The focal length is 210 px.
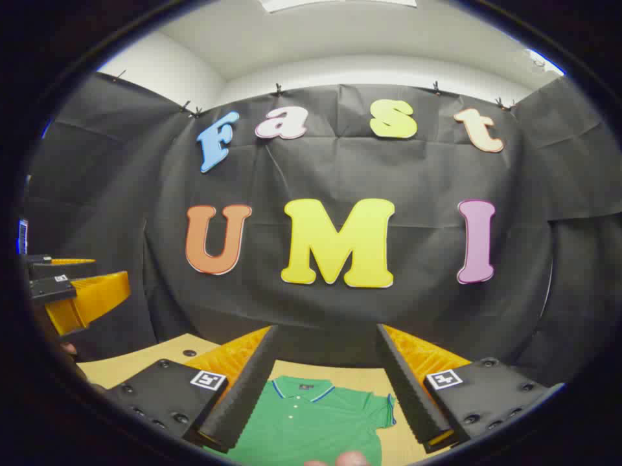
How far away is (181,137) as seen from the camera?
0.824 m

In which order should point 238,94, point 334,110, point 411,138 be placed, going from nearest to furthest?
point 411,138 < point 334,110 < point 238,94

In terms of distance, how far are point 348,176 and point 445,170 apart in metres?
0.360

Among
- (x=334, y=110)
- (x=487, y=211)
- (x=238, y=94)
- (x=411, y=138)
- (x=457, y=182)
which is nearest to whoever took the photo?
(x=487, y=211)

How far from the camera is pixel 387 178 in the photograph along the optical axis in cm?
64.5

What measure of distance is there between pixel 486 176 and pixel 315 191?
66.0 centimetres

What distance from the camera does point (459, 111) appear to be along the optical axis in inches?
24.55

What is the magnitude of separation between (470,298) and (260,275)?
713 mm

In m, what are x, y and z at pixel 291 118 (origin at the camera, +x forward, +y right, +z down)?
(0.777, -0.092, -0.563)

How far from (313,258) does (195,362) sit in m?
0.573

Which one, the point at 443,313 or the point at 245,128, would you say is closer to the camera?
the point at 443,313

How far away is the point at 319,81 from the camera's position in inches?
32.03

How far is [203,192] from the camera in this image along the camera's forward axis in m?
0.778

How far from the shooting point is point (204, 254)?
2.367 feet

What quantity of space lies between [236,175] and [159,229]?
47.1cm

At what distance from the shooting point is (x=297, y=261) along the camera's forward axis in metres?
0.651

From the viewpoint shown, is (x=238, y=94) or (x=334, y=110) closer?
(x=334, y=110)

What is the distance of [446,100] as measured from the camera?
2.146 feet

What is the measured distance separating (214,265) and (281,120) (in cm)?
73.2

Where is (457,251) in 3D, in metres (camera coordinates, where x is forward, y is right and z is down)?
(0.533, 0.456, 0.063)

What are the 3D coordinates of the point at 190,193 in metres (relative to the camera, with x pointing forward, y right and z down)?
(0.793, -0.532, -0.201)

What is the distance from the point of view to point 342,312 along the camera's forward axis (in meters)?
0.592

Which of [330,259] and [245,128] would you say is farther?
[245,128]
